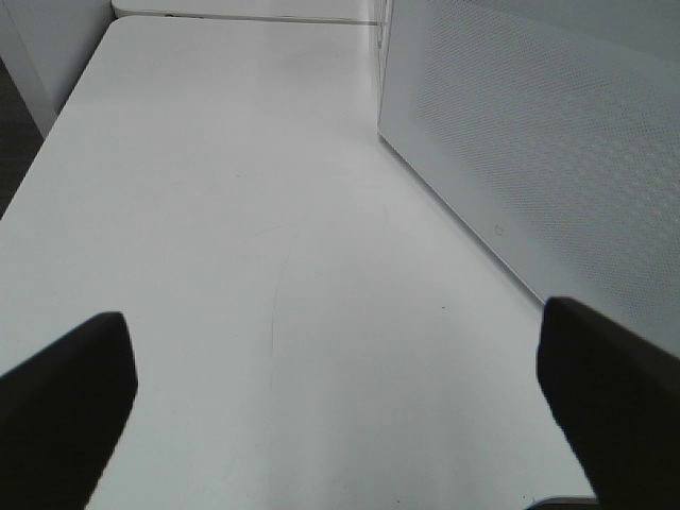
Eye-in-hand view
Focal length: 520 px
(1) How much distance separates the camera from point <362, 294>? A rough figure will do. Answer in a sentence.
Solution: The range from the camera to point <362, 294> is 43 cm.
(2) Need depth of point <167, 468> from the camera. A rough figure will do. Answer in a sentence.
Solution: Relative to the camera, point <167, 468> sits at a depth of 34 cm.
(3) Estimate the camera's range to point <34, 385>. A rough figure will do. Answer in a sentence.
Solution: Seen from the camera, point <34, 385> lies at a depth of 9 cm.
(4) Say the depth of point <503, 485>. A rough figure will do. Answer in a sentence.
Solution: Point <503, 485> appears at a camera distance of 34 cm.
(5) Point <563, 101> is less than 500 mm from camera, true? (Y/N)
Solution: Y
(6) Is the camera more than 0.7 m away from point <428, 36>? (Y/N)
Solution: N
